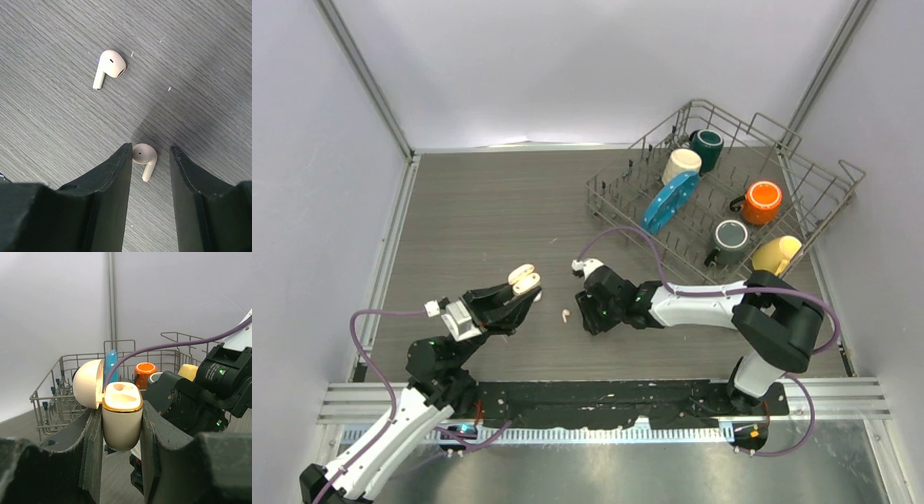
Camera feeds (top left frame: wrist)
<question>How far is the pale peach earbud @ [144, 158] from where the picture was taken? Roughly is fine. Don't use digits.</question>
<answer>fifteen centimetres</answer>
